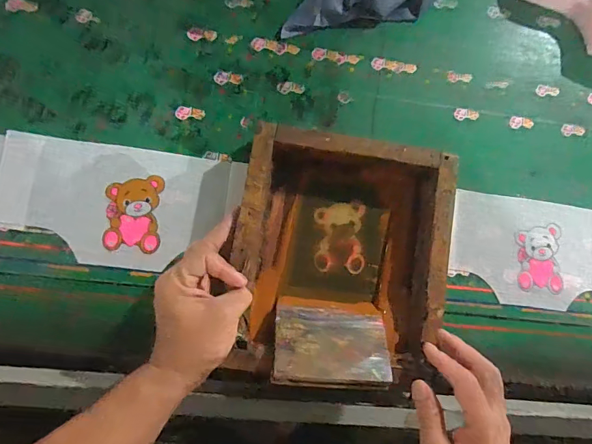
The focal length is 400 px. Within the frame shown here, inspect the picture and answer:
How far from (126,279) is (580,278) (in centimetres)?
56.0

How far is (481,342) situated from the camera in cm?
63.4

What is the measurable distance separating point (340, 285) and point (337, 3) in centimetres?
35.8

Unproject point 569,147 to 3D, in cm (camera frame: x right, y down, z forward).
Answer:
(37.2, -10.1, 51.4)

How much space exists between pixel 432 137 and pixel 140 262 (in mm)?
388

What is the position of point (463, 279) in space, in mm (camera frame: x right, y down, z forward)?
(210, 72, 487)

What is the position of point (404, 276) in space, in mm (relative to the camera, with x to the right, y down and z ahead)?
(133, 66, 478)

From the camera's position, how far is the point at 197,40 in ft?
1.68

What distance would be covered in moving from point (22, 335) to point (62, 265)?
0.09 metres

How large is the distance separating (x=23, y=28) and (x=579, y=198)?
73.0 centimetres

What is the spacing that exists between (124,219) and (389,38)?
39.9 centimetres

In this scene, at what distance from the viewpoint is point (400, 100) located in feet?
1.69

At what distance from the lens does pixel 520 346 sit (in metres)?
0.60

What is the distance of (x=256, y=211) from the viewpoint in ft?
1.44

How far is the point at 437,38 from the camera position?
0.52 meters

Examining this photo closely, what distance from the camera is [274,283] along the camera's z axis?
46.7cm

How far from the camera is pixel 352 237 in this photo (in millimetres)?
484

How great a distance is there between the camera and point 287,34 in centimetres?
51.5
